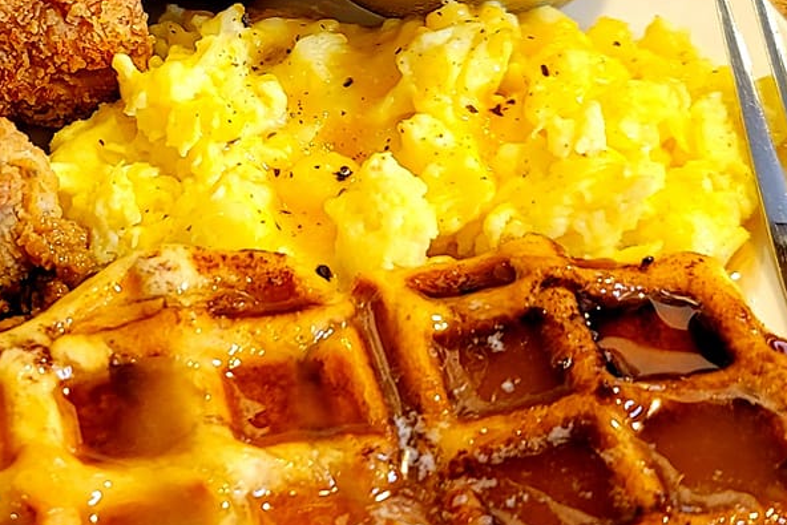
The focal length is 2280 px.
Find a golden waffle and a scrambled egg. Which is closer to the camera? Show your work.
Golden waffle: pixel (152, 467), depth ≈ 28.3 cm
Scrambled egg: pixel (412, 140), depth ≈ 32.1 cm
Comparison: 28.3 < 32.1
Closer to the camera: golden waffle
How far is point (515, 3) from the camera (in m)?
0.34
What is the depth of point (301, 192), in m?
0.33
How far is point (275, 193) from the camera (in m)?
0.33
